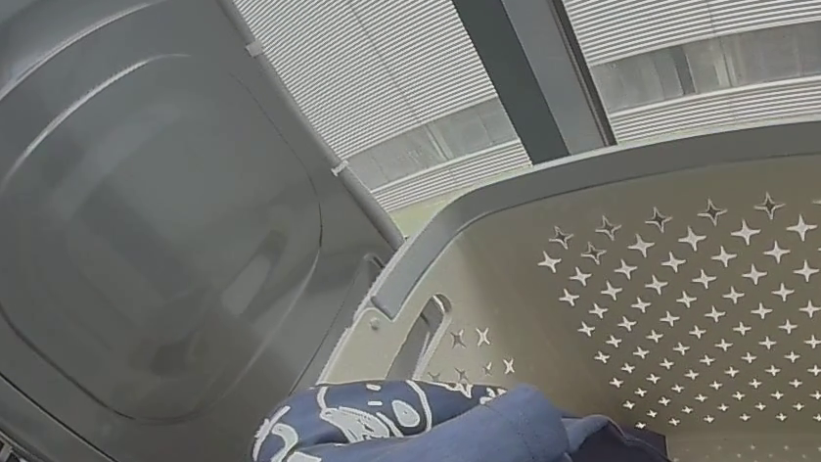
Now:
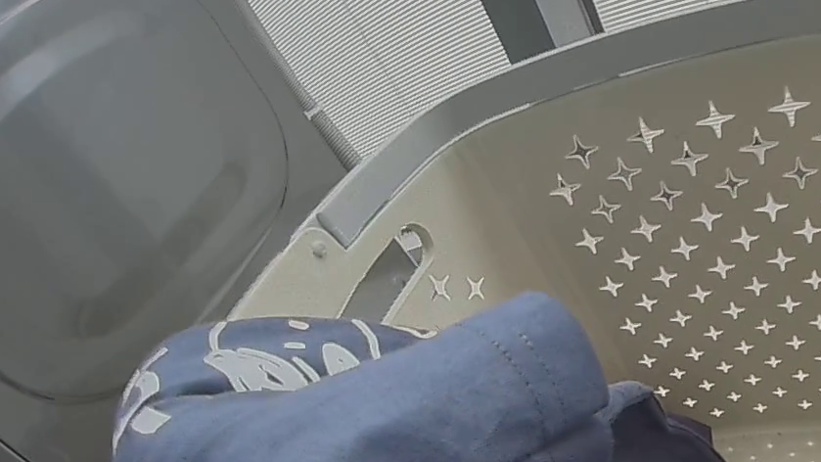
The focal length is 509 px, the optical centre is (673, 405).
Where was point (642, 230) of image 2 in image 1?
[608, 291]
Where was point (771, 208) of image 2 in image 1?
[704, 279]
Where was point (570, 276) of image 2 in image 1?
[555, 321]
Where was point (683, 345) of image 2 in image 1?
[644, 371]
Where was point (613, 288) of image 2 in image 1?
[587, 330]
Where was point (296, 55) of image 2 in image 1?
[306, 81]
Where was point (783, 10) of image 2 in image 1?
[705, 145]
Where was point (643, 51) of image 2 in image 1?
[602, 170]
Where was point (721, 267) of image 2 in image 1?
[670, 318]
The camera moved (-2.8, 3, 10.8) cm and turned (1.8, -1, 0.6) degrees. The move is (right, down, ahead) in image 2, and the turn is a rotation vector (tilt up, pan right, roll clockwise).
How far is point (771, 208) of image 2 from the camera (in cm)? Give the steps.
Same point in image 1: (704, 279)
Lens distortion: too large to triangulate
Estimated depth ≈ 28.7 cm
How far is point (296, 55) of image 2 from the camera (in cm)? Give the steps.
Same point in image 1: (306, 81)
Lens distortion: too large to triangulate
Estimated depth ≈ 63.8 cm
